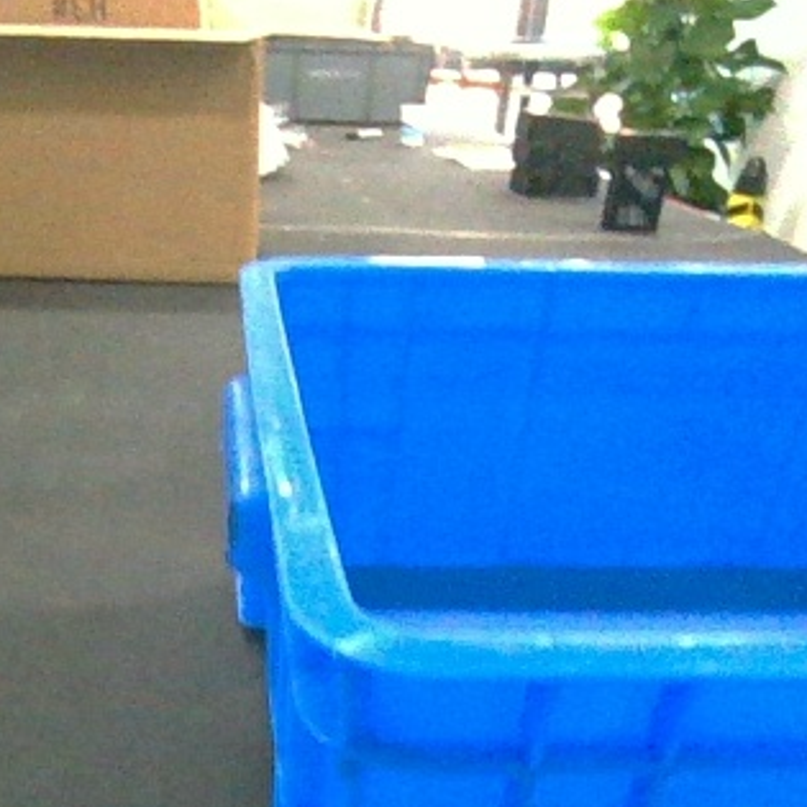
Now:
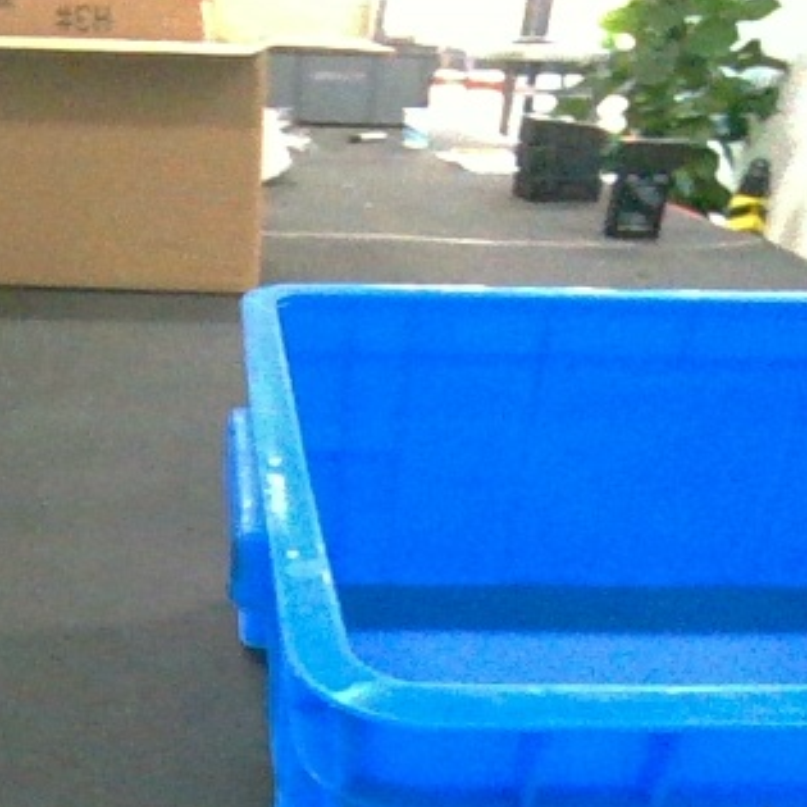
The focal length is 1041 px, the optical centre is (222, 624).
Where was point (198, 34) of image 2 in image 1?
[194, 22]
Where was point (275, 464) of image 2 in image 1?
[274, 427]
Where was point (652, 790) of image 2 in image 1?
[662, 745]
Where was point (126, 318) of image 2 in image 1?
[123, 308]
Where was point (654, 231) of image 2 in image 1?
[652, 225]
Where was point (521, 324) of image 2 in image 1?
[522, 298]
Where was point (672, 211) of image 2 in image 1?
[670, 206]
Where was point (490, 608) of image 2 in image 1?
[491, 589]
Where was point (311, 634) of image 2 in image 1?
[312, 587]
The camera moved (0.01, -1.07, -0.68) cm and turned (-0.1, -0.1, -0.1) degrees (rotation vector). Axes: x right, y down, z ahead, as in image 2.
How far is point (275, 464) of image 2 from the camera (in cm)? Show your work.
In image 1: (274, 427)
Lens distortion: small
Without the rotation = (274, 427) rotated by (0.1, 0.1, 0.1) degrees = (276, 425)
Parallax in y = 425 − 464 = -39 px
Pixels from centre = 425 − 624 = -199 px
Depth = (focal length × move down − pixels from centre × move ahead) ÷ parallax = (1041 × (-1.07) − (-199) × (-0.68)) ÷ (-39) = (-1113.87 − 135.32) ÷ (-39) = -1249.19 ÷ (-39) = 32.0 cm
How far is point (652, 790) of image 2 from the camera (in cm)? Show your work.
In image 1: (662, 745)
Lens distortion: small
Without the rotation = (662, 745) rotated by (0.1, 0.1, 0.1) degrees = (664, 744)
Parallax in y = 744 − 790 = -46 px
Pixels from centre = 744 − 624 = 120 px
Depth = (focal length × move down − pixels from centre × move ahead) ÷ parallax = (1041 × (-1.07) − 120 × (-0.68)) ÷ (-46) = (-1113.87 − (-81.6)) ÷ (-46) = -1032.27 ÷ (-46) = 22.4 cm
